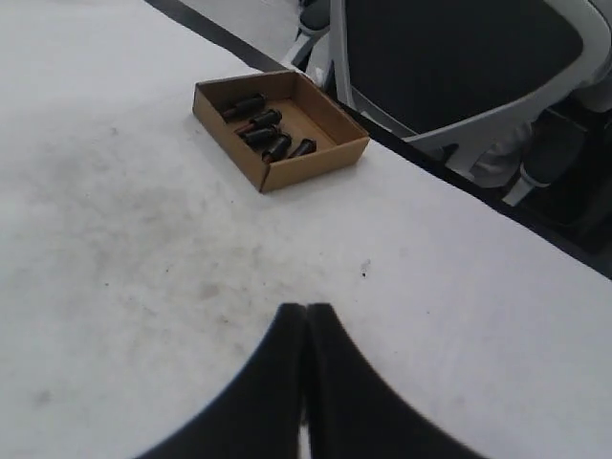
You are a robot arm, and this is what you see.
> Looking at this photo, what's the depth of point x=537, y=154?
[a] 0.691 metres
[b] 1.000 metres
[b] 1.000 metres
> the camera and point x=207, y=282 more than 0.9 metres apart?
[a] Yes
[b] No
[b] No
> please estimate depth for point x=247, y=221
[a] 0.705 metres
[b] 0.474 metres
[b] 0.474 metres
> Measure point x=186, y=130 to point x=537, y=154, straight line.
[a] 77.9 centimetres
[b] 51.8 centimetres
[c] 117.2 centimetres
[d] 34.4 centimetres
[a] 77.9 centimetres
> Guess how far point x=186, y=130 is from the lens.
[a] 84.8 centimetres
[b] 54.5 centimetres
[b] 54.5 centimetres
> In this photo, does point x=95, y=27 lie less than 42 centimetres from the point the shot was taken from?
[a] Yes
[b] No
[b] No
